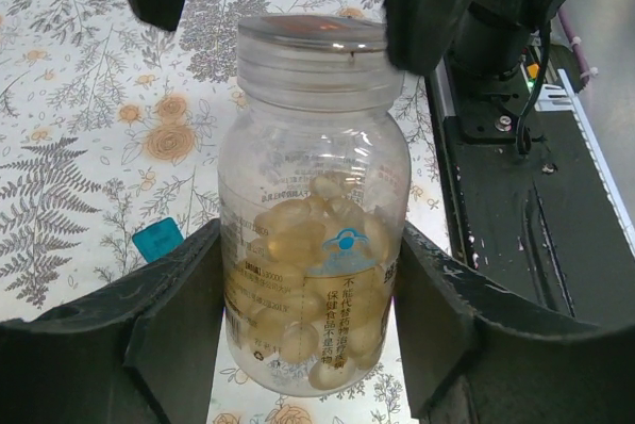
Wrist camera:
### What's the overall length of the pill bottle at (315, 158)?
Approx. 9.9 cm

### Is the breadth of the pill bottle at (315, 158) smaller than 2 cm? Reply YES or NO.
NO

